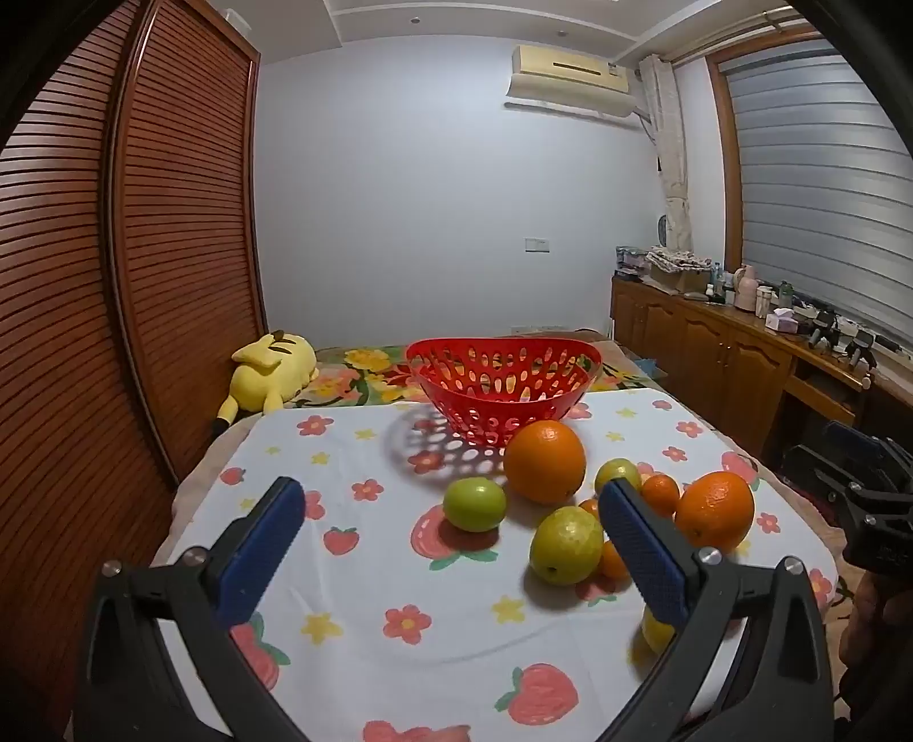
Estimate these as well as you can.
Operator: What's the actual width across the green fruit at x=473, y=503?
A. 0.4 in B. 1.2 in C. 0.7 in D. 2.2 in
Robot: D. 2.2 in
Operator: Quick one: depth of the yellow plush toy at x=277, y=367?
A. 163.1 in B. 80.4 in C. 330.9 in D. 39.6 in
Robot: D. 39.6 in
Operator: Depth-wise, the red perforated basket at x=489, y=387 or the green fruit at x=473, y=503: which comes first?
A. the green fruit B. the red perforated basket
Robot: A. the green fruit
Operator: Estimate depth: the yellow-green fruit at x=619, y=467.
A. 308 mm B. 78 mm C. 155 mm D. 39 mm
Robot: A. 308 mm
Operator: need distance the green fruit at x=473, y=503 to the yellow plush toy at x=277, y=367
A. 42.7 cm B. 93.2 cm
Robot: B. 93.2 cm
